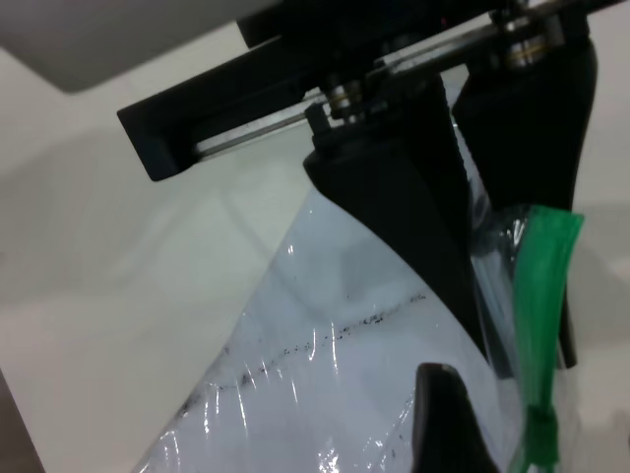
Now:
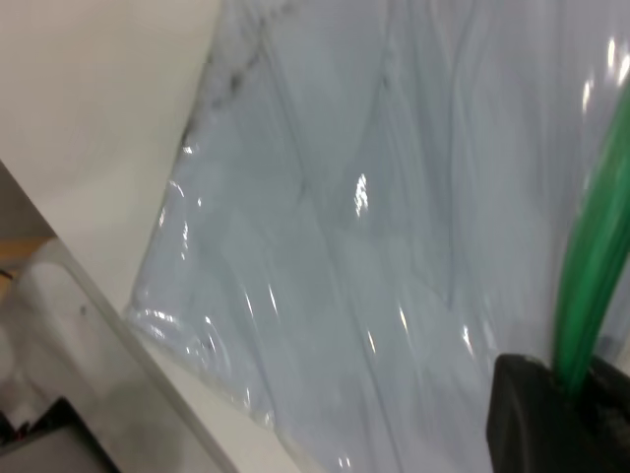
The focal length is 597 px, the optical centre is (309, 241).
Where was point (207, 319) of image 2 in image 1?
out of view
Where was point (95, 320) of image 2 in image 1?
out of view
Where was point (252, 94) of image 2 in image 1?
[267, 402]
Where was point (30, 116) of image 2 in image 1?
[63, 398]
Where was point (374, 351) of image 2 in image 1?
out of view
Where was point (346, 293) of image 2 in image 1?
out of view
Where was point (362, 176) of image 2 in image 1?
out of view
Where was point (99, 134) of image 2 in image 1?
[123, 422]
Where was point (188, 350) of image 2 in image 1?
out of view
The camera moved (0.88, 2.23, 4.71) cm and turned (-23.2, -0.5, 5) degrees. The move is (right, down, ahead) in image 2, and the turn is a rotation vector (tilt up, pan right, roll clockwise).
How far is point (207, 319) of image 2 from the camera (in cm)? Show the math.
In image 1: out of view, so can't triangulate
Depth ≈ 29.0 cm
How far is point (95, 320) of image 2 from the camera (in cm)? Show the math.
In image 1: out of view, so can't triangulate
Depth ≈ 52.5 cm
